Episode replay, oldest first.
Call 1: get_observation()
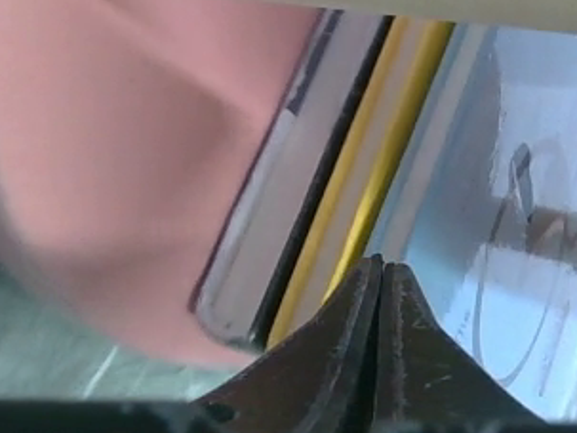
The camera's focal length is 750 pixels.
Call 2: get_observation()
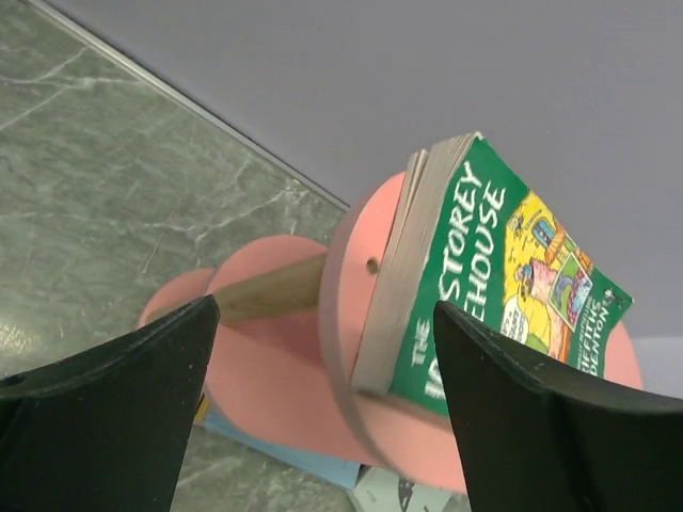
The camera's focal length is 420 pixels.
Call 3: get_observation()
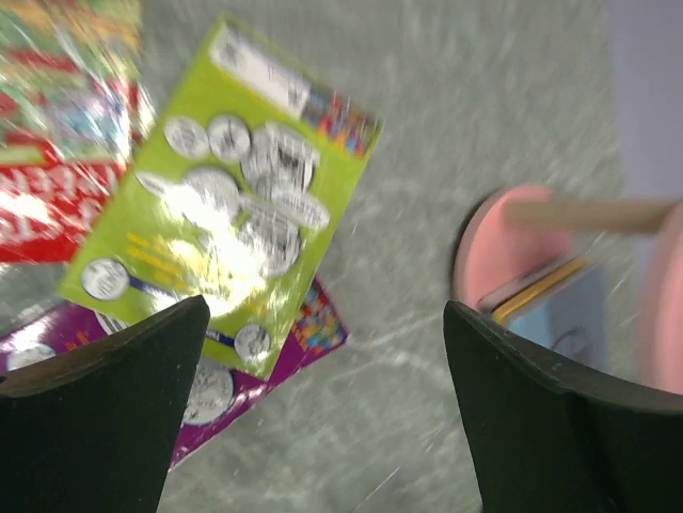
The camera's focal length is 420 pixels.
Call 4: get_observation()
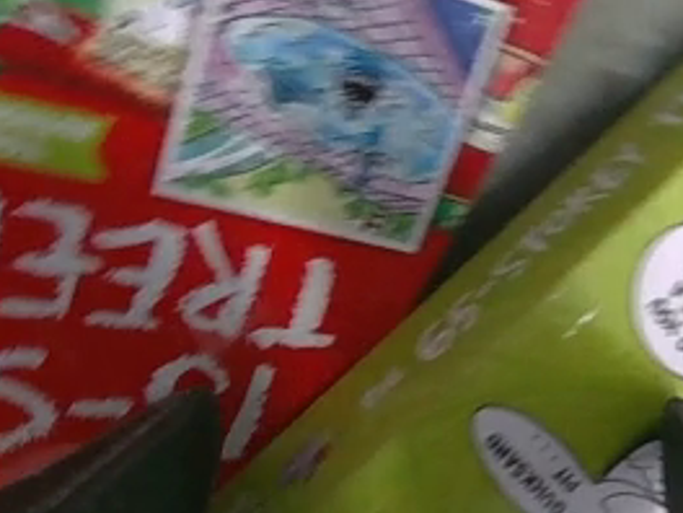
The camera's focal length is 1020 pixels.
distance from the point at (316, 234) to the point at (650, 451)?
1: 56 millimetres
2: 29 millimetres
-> 1
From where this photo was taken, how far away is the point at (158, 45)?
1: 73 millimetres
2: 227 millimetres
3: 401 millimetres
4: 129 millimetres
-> 4
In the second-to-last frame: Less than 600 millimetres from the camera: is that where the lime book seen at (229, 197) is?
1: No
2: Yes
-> 2
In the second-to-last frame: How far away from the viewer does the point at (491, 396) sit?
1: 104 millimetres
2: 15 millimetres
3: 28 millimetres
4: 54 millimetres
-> 1
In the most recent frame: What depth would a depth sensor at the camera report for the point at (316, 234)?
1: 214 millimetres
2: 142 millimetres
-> 2
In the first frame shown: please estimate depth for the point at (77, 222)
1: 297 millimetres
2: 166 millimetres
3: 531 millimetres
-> 2
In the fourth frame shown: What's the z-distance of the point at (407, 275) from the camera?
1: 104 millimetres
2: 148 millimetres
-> 2
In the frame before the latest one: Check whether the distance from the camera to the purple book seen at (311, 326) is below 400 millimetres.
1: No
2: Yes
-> 2
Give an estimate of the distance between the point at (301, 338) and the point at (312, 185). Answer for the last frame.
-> 23 millimetres
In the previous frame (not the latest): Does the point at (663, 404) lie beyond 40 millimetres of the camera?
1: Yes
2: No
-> 1
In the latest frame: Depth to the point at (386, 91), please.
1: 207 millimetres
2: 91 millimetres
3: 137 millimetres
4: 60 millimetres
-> 3
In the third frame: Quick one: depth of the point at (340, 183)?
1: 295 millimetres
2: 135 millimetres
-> 1
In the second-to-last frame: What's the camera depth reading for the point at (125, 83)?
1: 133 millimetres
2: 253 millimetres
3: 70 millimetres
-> 2
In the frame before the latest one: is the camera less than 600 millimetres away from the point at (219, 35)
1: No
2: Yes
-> 2
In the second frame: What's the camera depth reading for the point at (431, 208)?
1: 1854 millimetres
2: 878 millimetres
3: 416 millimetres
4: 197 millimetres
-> 4
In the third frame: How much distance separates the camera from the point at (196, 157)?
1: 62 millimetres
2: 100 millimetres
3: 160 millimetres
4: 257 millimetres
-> 4
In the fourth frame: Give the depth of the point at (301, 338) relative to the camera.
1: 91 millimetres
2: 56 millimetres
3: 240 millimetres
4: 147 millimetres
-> 4
